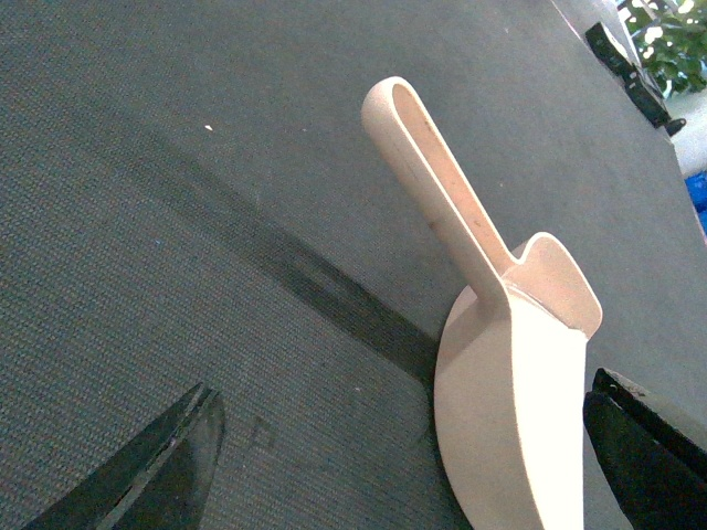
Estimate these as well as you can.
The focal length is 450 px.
**Question:** which is deeper the spot at pixel (126, 459) or the spot at pixel (134, 184)
**Answer:** the spot at pixel (134, 184)

**Question:** Range to the spot at pixel (449, 467)?
**Answer:** about 214 mm

**Question:** What's the z-distance of the spot at pixel (251, 76) from the camera?
**Answer:** about 276 mm

**Question:** Need depth of the spot at pixel (57, 65) from the camera.
**Answer:** about 201 mm

**Question:** How far off is the spot at pixel (244, 32) from whoever took this picture?
**Answer:** about 289 mm

**Question:** camera to the spot at pixel (546, 83) distance pls
**Answer:** about 710 mm

